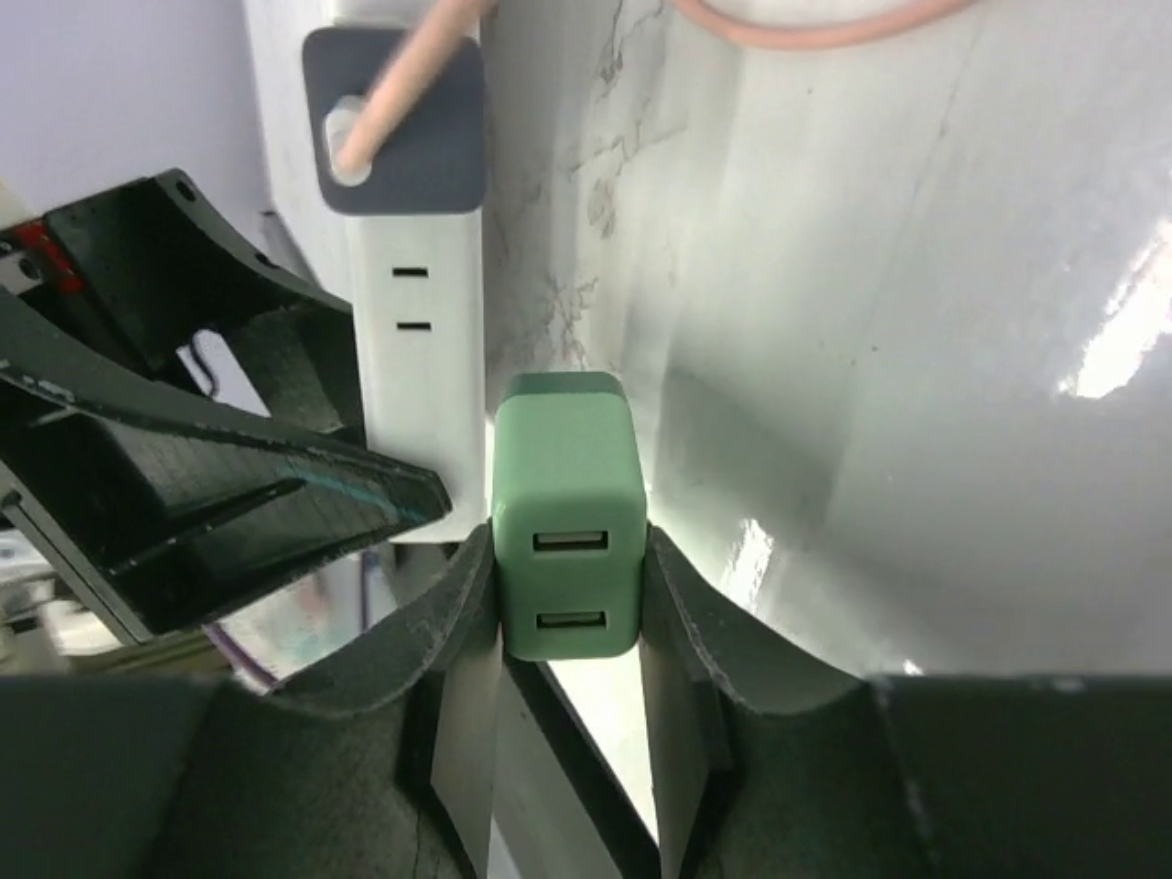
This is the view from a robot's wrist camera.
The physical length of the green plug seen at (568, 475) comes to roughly 55 mm.
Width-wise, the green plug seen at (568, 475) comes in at 25 mm.
